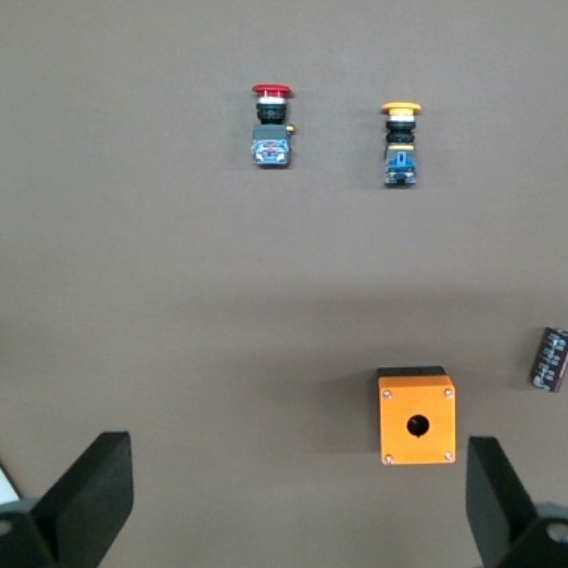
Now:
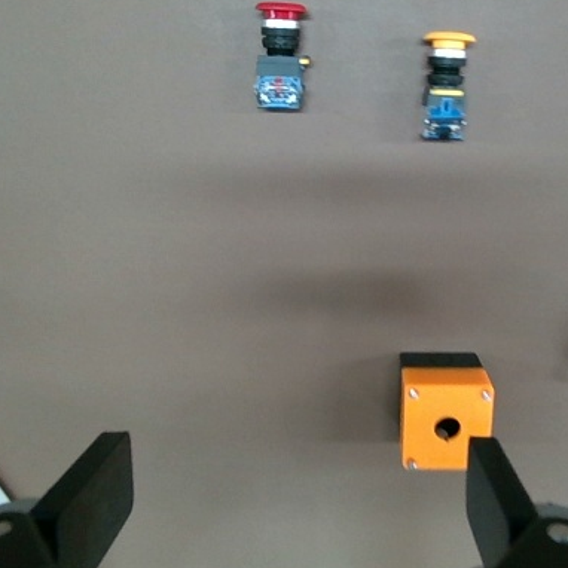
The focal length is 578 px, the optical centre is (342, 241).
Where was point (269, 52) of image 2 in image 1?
[263, 122]
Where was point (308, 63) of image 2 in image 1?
[293, 129]
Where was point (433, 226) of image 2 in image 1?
[398, 257]
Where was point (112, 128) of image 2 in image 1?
[137, 185]
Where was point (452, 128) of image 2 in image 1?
[407, 175]
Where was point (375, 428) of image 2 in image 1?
[358, 439]
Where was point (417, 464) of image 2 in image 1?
[393, 460]
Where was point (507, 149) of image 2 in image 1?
[454, 192]
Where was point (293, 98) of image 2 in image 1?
[282, 156]
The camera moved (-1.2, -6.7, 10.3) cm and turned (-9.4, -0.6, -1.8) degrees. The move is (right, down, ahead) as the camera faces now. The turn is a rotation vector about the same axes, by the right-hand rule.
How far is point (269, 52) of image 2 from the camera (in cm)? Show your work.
Same point in image 1: (263, 122)
Lens distortion: small
With the camera's turn undone = (263, 122) rotated by (9.4, 0.6, 1.8) degrees = (271, 16)
Shift in y = 16 - 52 = -36 px
Pixels from centre = 16 - 241 = -225 px
Depth = (focal length * move down - pixels from centre * move ahead) / shift = (578 * (-6.7) - (-225) * 10.3) / (-36) = (-3872.6 - (-2317.5)) / (-36) = -1555.1 / (-36) = 43.2 cm
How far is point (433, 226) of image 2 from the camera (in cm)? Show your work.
Same point in image 1: (398, 257)
Lens distortion: small
With the camera's turn undone = (398, 257) rotated by (9.4, 0.6, 1.8) degrees = (406, 164)
Shift in y = 164 - 226 = -62 px
Pixels from centre = 164 - 241 = -77 px
Depth = (focal length * move down - pixels from centre * move ahead) / shift = (578 * (-6.7) - (-77) * 10.3) / (-62) = (-3872.6 - (-793.1)) / (-62) = -3079.5 / (-62) = 49.7 cm
